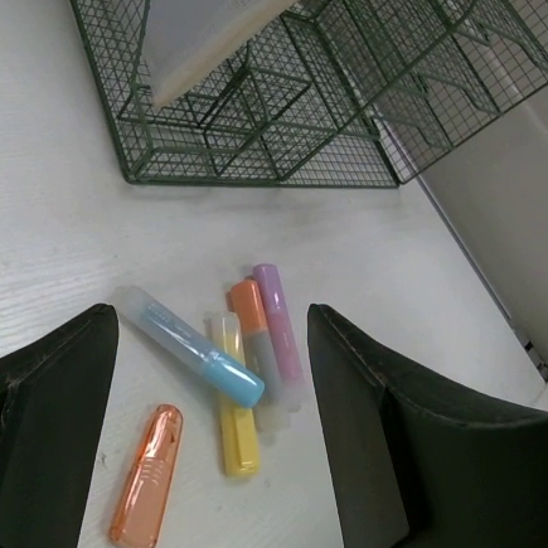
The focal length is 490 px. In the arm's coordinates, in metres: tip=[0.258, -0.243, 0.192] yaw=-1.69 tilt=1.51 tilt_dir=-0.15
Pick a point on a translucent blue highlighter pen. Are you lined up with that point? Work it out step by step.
Translucent blue highlighter pen: pixel (135, 305)
Where the gripper would land, going straight down: (50, 448)
Offset right in the picture ≈ 0.034 m
Offset up in the picture ≈ 0.097 m
Picture right, in the arm's axes = (cos(yaw), sin(yaw)) = (cos(-1.69), sin(-1.69)) = (-0.119, -0.993)
Picture up, in the arm's axes = (-sin(yaw), cos(yaw)) = (0.993, -0.119)
Move = offset right · picture right + offset up · picture up = 0.034 · (-0.119, -0.993) + 0.097 · (0.993, -0.119) = (0.092, -0.045) m
Goal = tip + move = (0.258, -0.243) + (0.092, -0.045) = (0.350, -0.288) m
Length of the move = √(0.092² + (-0.045)²) = 0.102 m
Lined up (within 0.02 m)? 0.102 ≥ 0.02, so no
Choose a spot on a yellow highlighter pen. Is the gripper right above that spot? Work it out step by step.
Yellow highlighter pen: pixel (239, 435)
Where the gripper would land, going straight down: (50, 448)
Offset right in the picture ≈ 0.119 m
Offset up in the picture ≈ 0.022 m
Picture right, in the arm's axes = (cos(yaw), sin(yaw)) = (cos(-1.69), sin(-1.69)) = (-0.119, -0.993)
Picture up, in the arm's axes = (-sin(yaw), cos(yaw)) = (0.993, -0.119)
Move = offset right · picture right + offset up · picture up = 0.119 · (-0.119, -0.993) + 0.022 · (0.993, -0.119) = (0.008, -0.121) m
Goal = tip + move = (0.258, -0.243) + (0.008, -0.121) = (0.266, -0.364) m
Length of the move = √(0.008² + (-0.121)²) = 0.121 m
Lined up (within 0.02 m)? 0.121 ≥ 0.02, so no
